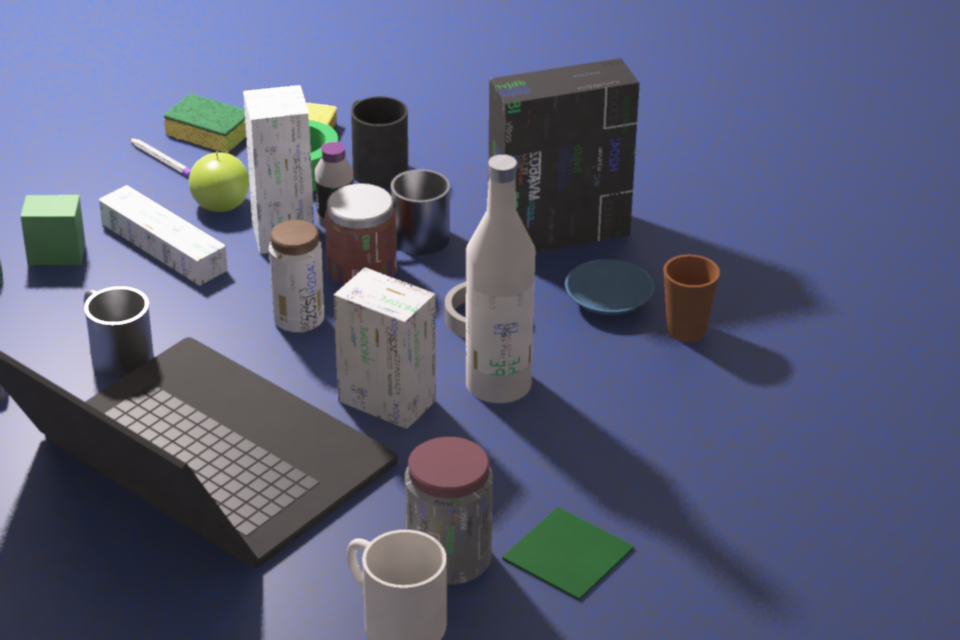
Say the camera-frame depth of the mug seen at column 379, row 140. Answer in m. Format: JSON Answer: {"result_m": 2.74}
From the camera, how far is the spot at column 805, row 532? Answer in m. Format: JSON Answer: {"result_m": 2.26}
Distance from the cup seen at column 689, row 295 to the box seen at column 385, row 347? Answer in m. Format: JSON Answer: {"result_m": 0.38}
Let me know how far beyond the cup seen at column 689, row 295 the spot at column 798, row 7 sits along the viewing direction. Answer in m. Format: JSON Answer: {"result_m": 0.71}
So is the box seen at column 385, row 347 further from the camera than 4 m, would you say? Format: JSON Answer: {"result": false}
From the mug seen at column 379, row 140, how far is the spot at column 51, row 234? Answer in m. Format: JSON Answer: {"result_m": 0.44}
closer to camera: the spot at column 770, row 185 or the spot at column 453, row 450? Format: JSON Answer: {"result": "spot at column 453, row 450"}
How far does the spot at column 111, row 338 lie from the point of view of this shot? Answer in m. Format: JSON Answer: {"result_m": 2.43}
